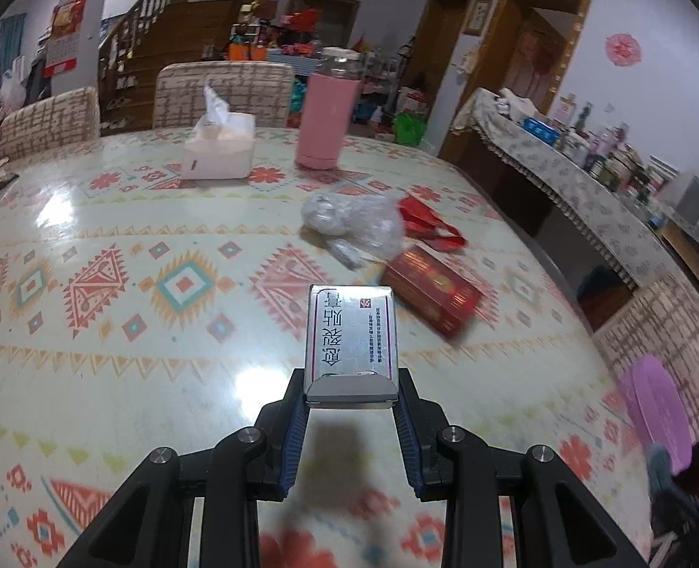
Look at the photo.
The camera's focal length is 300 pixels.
How far off is the spot at <181, 375> from whoever took this picture? Tell me briefly.
Somewhere near 6.7in.
How far is the spot at <391, 519> from where the picture was taken? Tell me briefly.
Around 5.3in.
Of the spot at <441, 84> and the spot at <245, 63>, which one is farther from the camera? Tell me briefly.
The spot at <441, 84> is further away.
I'd like to know which is nearer the camera: the spot at <522, 81> or the spot at <438, 165>. Tell me briefly.
The spot at <438, 165>, it seems.
Any idea how far the spot at <438, 165> is from the spot at <189, 457>? Tell me briefly.
25.5in or so.
Find the distance between the spot at <189, 457> and the camera. Tell me briefly.
It's 2.7in away.
Please give distance of the spot at <245, 63> from the spot at <441, 84>. Tell me briefly.
102.3in or so.
